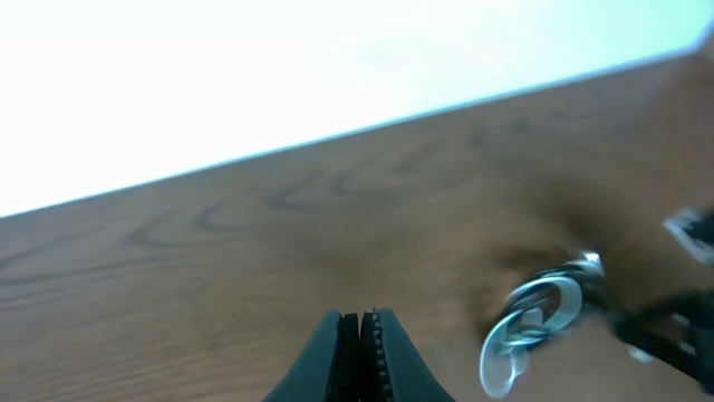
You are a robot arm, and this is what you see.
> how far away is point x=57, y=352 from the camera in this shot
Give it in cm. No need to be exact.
Roughly 41 centimeters.
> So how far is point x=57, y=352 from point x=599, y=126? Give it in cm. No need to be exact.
roughly 84 centimeters
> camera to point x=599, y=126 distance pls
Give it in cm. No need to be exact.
62 centimeters.
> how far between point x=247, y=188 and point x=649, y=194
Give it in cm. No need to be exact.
~60 centimeters
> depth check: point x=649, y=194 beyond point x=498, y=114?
no
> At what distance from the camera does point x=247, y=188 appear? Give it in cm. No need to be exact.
Its depth is about 55 centimeters.
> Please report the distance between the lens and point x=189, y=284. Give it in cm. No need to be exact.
46 centimeters, roughly.
